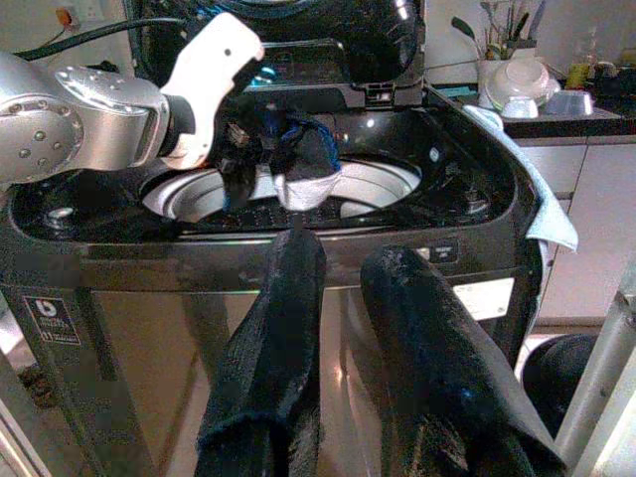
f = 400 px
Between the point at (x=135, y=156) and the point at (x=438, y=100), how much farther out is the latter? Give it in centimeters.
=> 36.9
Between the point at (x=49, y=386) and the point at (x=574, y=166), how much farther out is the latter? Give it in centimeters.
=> 37.3
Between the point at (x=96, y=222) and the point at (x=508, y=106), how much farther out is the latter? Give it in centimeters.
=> 43.6
